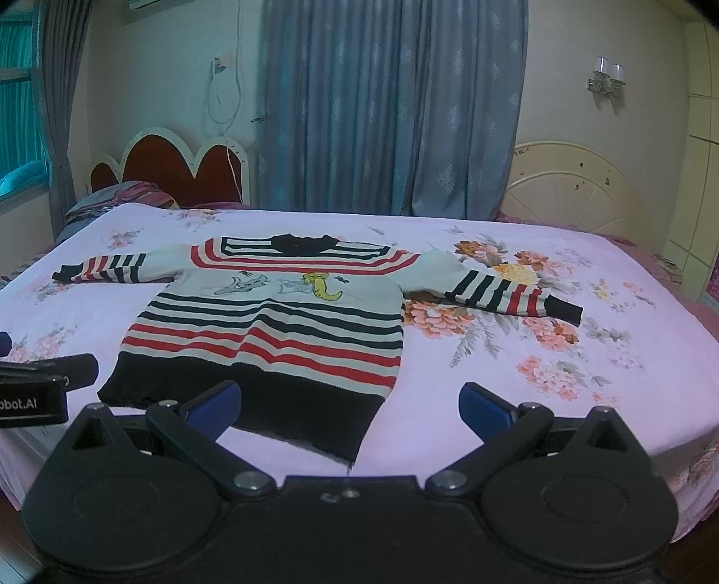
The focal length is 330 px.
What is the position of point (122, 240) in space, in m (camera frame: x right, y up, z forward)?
(-0.654, 0.184, 0.754)

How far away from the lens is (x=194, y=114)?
5.633 feet

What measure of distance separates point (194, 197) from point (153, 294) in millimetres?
1718

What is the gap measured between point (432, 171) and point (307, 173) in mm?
733

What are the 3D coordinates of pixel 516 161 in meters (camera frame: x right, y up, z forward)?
(0.983, 0.889, 1.731)

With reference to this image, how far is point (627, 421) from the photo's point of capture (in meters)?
0.314

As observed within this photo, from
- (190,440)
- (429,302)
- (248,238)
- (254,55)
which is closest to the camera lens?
(190,440)

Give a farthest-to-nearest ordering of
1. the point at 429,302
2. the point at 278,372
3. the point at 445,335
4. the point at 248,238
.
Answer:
the point at 248,238, the point at 429,302, the point at 445,335, the point at 278,372

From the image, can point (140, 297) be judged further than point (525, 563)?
Yes

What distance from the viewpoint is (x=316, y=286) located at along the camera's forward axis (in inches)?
22.96

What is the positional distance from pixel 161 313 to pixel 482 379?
0.496 meters

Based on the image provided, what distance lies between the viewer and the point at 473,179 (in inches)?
69.41

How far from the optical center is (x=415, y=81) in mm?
1521

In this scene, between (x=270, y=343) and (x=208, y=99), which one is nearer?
(x=270, y=343)

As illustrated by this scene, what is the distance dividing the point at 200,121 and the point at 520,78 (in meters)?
2.001

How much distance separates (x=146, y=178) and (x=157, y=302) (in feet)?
6.452

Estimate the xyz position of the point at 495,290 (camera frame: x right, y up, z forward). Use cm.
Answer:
(26.6, 3.0, 59.6)

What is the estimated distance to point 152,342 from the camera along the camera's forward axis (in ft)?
1.378

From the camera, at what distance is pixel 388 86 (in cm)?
159.2

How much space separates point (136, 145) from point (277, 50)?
117.4 centimetres

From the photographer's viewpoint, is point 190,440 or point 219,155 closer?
point 190,440

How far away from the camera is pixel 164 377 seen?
0.363 m

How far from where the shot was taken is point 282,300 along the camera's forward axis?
0.535 m
